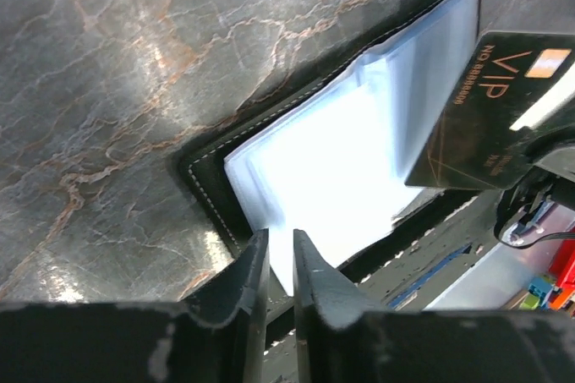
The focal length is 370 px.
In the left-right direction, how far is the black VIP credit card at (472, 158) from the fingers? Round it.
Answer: 8 cm right
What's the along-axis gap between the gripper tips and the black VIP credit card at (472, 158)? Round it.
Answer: 3 cm
